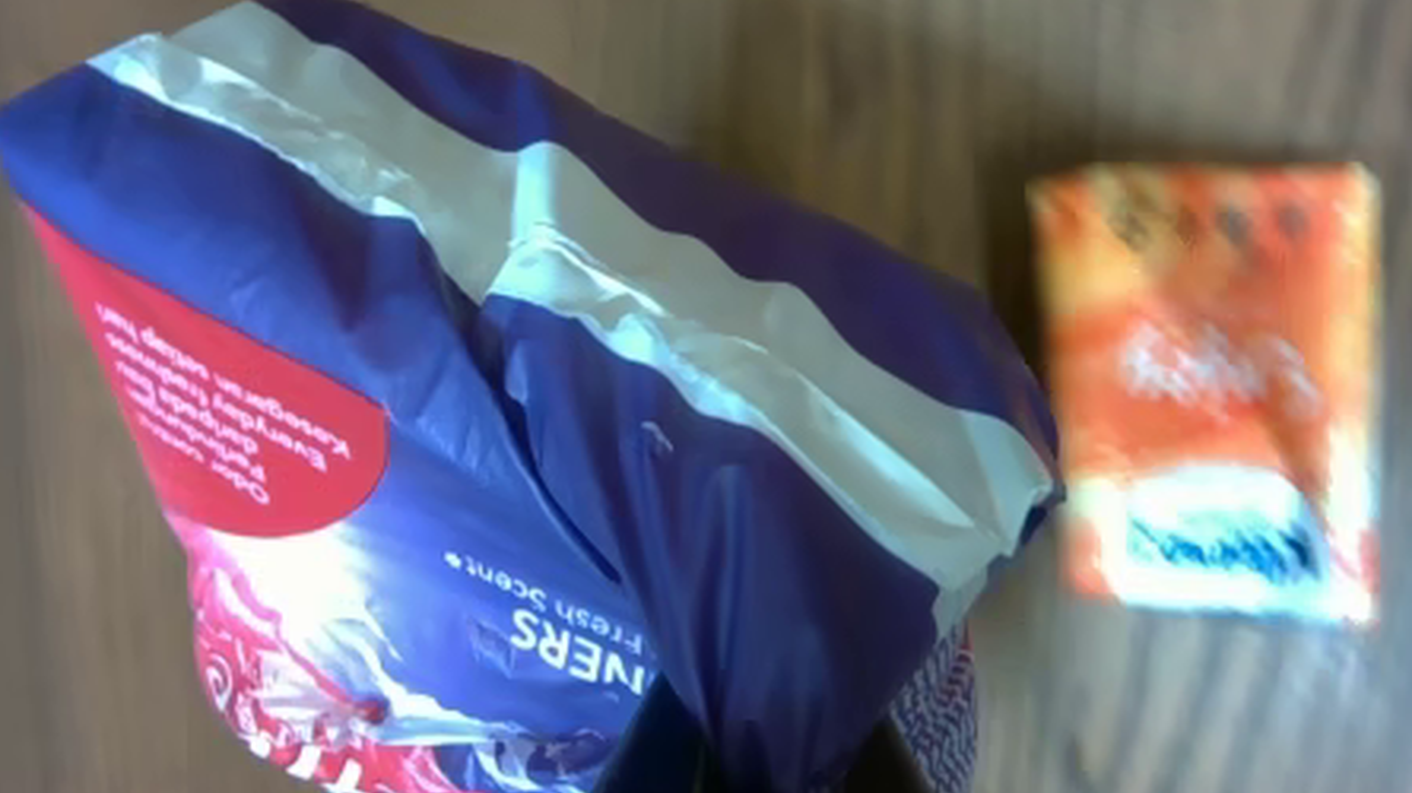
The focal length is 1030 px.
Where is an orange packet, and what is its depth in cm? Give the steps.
Location: (1207, 385)
Opposite edges: (1204, 166), (1204, 610)
Size in the image = 610 − 166 = 444 px
Physical size ≈ 8.1 cm
Distance from the camera = focal length × physical size / size in the image = 1030 × 8.1 / 444 = 18.8 cm
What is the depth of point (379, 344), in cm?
9.6
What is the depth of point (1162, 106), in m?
0.191
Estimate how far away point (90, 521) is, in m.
0.362
